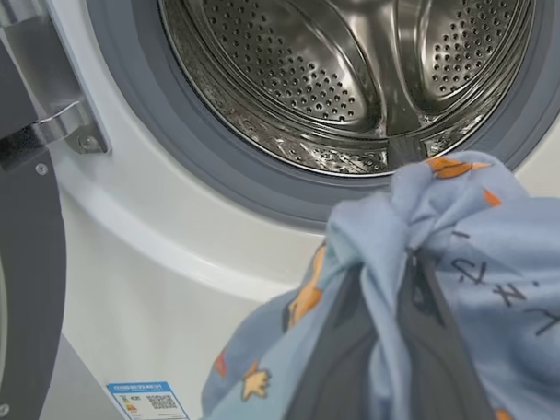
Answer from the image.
distance to the washing machine door at (17, 273) minus distance to the spot at pixel (484, 349) ... 21.2cm
farther item, the spot at pixel (465, 4) vs the spot at pixel (427, 351) ... the spot at pixel (465, 4)
camera-to-spot at pixel (558, 305) distance ... 8.6cm
depth to the spot at pixel (171, 76) ... 34.3cm
true distance the spot at pixel (171, 76) to the washing machine door at (17, 273) ... 15.1cm
the spot at pixel (392, 266) distance from the spot at pixel (558, 305) ... 3.7cm
the spot at pixel (392, 266) z-depth ... 8.9cm
depth of the spot at pixel (232, 141) ... 38.3cm
